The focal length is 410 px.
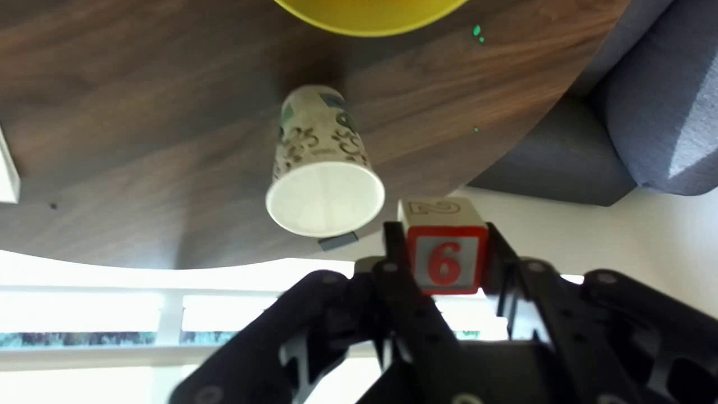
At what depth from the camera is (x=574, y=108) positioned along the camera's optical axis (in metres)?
1.26

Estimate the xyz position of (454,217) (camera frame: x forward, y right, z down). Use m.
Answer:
(0.154, 0.035, 0.005)

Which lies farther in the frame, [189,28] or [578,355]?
[189,28]

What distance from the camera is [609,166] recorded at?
50.80 inches

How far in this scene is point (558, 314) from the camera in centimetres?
9.6

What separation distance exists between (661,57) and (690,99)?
0.447 ft

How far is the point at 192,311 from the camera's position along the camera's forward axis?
1.00 meters

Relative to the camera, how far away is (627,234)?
143.7cm

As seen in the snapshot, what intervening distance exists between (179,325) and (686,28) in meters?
1.39

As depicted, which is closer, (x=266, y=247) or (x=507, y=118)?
(x=507, y=118)

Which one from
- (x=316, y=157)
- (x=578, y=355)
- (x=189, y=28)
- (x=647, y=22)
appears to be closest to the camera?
(x=578, y=355)

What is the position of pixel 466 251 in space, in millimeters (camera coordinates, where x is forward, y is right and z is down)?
(150, 38, 18)

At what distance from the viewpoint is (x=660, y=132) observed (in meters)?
1.12

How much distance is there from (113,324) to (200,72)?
2.638ft

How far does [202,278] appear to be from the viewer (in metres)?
1.01

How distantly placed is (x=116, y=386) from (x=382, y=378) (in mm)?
919

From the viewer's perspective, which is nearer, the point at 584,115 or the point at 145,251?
the point at 145,251

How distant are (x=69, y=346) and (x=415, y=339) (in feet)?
3.33

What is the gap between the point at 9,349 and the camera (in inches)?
30.78

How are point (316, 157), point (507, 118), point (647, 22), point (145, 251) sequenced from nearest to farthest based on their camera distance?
point (316, 157) → point (507, 118) → point (145, 251) → point (647, 22)

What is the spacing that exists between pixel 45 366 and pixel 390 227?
2.987ft

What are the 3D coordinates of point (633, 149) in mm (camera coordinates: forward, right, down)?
(1232, 813, -162)

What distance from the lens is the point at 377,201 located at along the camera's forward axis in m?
0.32
